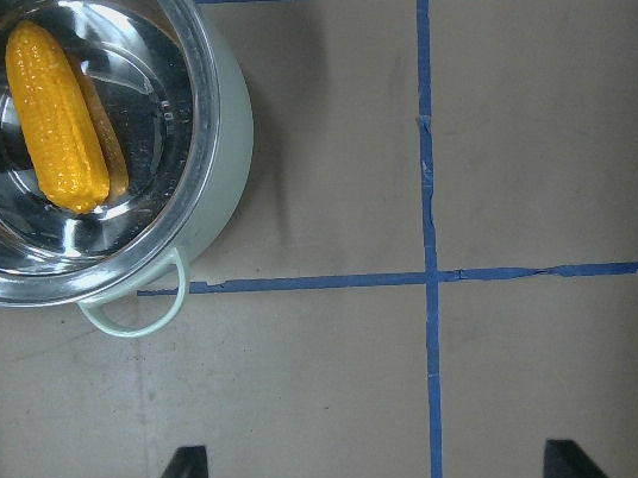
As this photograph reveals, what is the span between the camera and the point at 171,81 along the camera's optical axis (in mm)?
414

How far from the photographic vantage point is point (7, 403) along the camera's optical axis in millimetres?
475

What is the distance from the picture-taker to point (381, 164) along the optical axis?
1.490 feet

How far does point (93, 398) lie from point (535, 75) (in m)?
0.458

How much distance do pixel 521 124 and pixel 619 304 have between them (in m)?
0.173

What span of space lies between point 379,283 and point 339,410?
114 mm

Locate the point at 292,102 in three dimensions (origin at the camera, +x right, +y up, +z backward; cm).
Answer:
(-2.2, 11.1, -45.4)

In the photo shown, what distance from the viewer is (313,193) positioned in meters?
0.457

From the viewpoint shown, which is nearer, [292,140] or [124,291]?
[124,291]

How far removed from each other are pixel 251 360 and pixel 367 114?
0.746 feet

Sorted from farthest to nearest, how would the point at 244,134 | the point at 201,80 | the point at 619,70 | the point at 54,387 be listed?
the point at 54,387
the point at 619,70
the point at 244,134
the point at 201,80

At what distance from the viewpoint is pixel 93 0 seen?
39.1cm

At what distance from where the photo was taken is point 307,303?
0.462 meters

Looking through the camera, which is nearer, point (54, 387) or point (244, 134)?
point (244, 134)

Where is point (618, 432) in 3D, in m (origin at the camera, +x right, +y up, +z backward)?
(0.256, -0.166, -0.458)

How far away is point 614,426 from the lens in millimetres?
458

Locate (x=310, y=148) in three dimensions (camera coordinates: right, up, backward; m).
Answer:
(-0.007, 0.075, -0.456)

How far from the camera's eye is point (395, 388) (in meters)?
0.462

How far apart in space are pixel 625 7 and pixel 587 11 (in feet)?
0.102

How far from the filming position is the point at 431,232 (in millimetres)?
455

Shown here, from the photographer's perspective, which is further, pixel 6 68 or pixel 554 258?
pixel 554 258

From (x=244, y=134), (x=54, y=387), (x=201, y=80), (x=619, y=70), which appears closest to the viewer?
(x=201, y=80)
